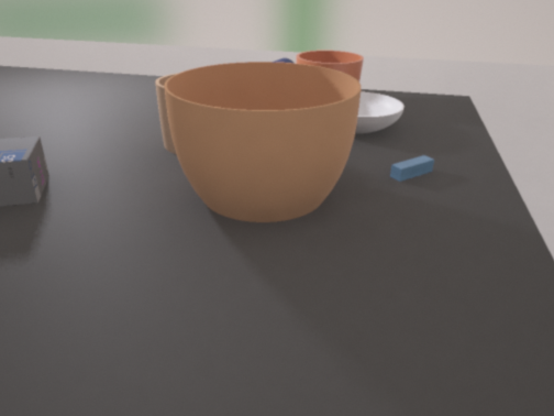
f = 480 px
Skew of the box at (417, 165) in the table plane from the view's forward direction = 56 degrees
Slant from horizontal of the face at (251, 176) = 80 degrees
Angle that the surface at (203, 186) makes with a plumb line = 20 degrees
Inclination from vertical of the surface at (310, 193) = 21 degrees
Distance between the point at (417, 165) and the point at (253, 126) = 248 millimeters
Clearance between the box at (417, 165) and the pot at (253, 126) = 73 millimeters
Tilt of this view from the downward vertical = 62 degrees
